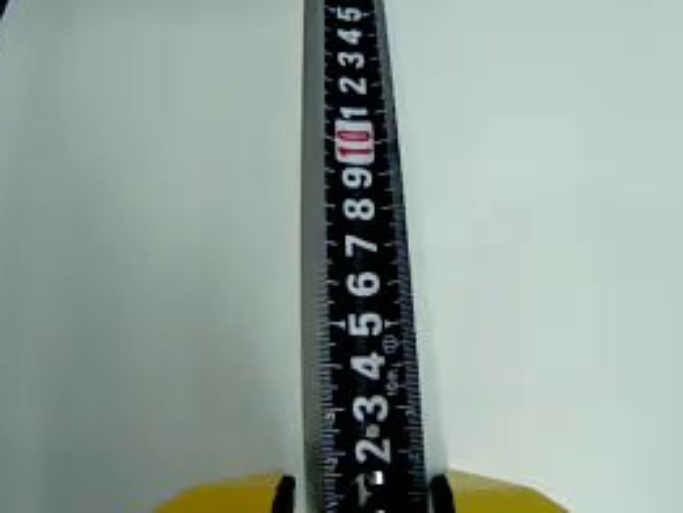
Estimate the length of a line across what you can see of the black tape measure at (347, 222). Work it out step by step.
True size ≈ 2.4 cm
Edges: (311, 225), (405, 218)
Size in pixels = √((405 − 311)² + (225 − 218)²) = 94 px
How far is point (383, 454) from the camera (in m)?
0.117
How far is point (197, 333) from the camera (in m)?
0.141
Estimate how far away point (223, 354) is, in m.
0.139
